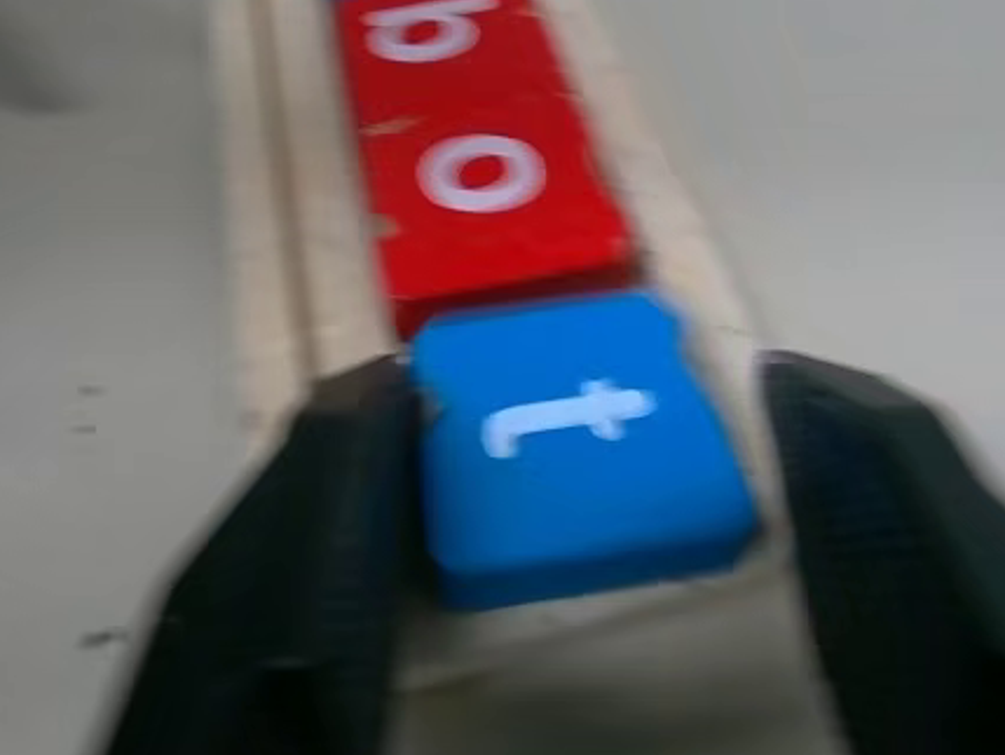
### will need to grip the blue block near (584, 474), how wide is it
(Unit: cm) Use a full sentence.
To grasp the blue block near (584, 474), the gripper must open about 3.1 cm.

